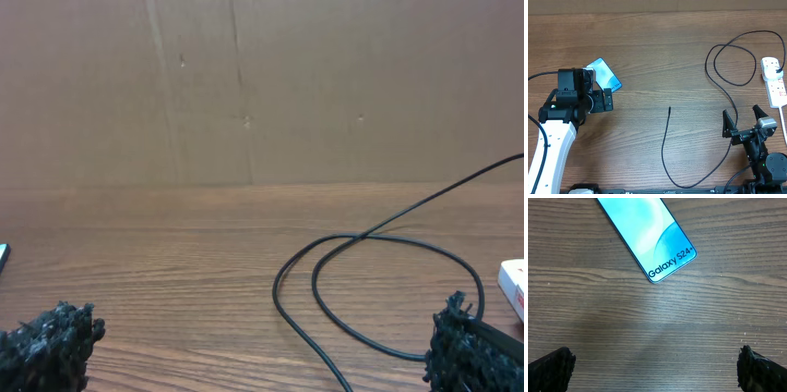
Measured from the camera, the point at (388, 17) is 0.511 m away.
Looking through the camera, the brown cardboard wall at (246, 88) is about 0.599 m away.
Of the point at (33, 359) and the point at (288, 60), nearest the camera position is the point at (33, 359).
The direct distance between the point at (404, 351) and the brown cardboard wall at (246, 88) works out to 0.458 m.
The estimated depth of the point at (248, 273) from the camera is 0.427 m.
